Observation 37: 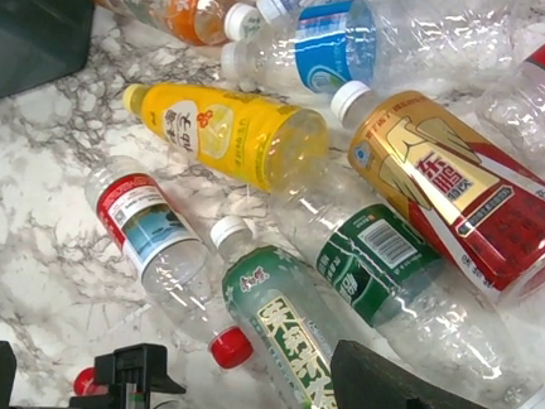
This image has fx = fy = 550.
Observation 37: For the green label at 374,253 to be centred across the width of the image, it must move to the left.
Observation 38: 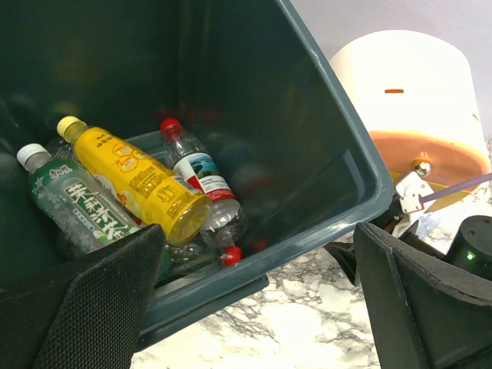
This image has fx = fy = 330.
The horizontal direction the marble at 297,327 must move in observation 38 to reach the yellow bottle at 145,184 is left.
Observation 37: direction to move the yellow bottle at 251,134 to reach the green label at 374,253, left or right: right
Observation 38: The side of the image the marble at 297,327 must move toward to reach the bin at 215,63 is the left.
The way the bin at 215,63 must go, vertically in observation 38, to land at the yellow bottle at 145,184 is down.
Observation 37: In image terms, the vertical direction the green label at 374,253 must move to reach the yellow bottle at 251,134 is up.
